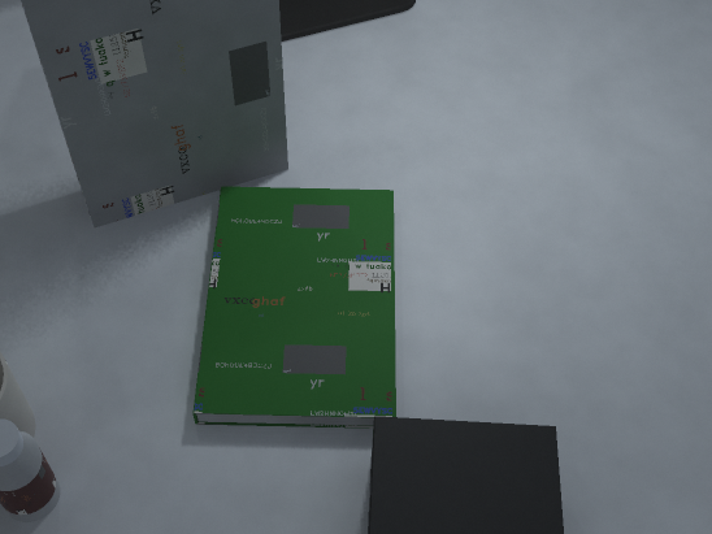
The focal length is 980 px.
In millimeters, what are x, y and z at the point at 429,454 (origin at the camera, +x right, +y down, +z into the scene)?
(52, 132, 697)

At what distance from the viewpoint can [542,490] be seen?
0.683 meters

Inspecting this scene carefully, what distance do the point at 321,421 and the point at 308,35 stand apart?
18.37 inches

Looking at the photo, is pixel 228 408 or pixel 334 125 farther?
pixel 334 125

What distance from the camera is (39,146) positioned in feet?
3.166

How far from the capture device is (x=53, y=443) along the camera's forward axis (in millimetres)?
779

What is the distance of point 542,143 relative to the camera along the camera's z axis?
979 mm

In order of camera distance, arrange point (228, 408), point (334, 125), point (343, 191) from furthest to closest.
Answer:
point (334, 125)
point (343, 191)
point (228, 408)

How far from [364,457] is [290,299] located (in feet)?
0.498

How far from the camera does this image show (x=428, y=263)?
0.890m

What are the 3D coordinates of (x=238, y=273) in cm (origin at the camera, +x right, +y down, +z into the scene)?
(-10.2, 0.6, 85.5)

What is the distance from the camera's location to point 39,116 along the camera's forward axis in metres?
0.989

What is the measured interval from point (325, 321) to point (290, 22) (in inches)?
15.41

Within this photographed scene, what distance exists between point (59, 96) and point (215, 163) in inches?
6.74

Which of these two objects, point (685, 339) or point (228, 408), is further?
point (685, 339)

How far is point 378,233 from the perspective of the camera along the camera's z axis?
0.884 metres

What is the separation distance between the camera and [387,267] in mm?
862

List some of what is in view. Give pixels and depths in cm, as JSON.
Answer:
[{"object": "book", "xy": [299, 309], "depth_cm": 83.4}, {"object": "bottle", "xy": [16, 470], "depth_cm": 68.3}, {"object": "box", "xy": [159, 72], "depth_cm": 79.5}]
